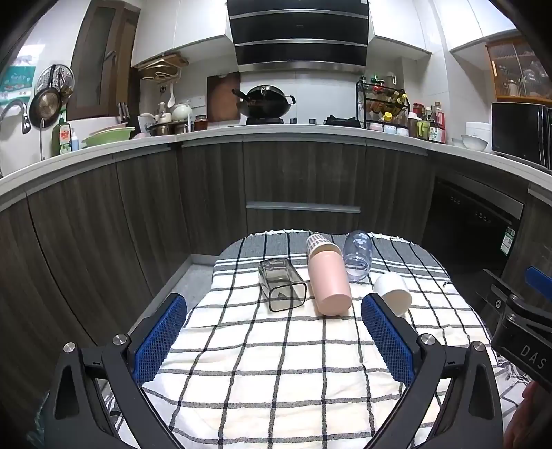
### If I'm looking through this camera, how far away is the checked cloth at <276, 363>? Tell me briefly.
It's 25.9 cm away.

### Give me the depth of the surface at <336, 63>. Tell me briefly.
It's 103.4 cm away.

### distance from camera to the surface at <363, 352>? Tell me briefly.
It's about 26.2 cm away.

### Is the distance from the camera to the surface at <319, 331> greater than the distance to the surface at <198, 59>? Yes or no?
No.

